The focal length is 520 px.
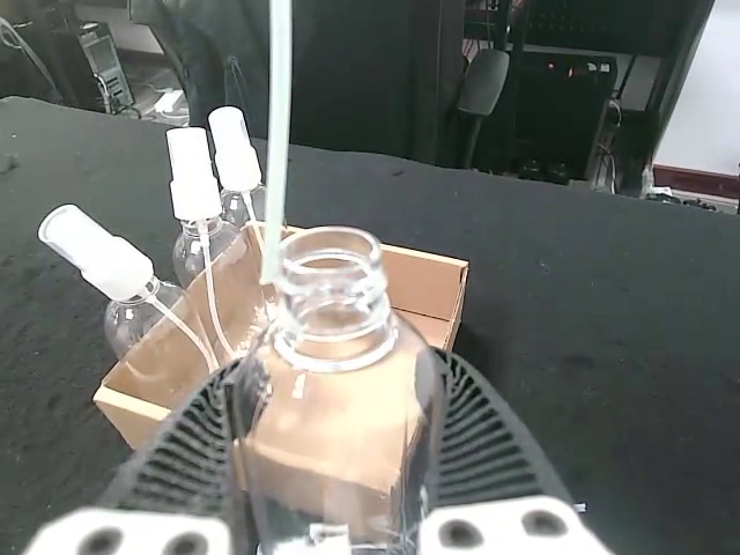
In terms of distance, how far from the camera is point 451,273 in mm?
315

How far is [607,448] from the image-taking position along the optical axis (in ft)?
0.878

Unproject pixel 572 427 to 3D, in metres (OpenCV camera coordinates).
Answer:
(0.110, 0.081, 0.277)

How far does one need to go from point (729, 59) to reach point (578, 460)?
1497mm

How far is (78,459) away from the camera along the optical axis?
28.9cm

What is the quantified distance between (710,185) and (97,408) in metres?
1.725

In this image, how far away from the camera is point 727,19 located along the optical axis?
4.236 ft

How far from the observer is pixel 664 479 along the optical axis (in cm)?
25.4

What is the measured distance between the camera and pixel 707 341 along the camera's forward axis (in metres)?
0.306

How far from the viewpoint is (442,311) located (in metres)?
0.336

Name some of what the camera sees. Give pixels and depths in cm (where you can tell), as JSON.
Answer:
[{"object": "cardboard box", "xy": [433, 290], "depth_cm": 32.9}, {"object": "upright open bottle", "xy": [334, 306]}]

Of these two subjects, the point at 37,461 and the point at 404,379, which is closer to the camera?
the point at 404,379

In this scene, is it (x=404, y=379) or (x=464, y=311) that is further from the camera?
(x=464, y=311)

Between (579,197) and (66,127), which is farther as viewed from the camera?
(66,127)

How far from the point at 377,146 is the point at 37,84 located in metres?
1.565

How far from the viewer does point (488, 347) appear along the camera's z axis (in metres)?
0.319

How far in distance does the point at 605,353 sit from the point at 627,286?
0.197ft

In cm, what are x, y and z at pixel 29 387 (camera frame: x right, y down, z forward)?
(-20.7, 7.2, 32.7)
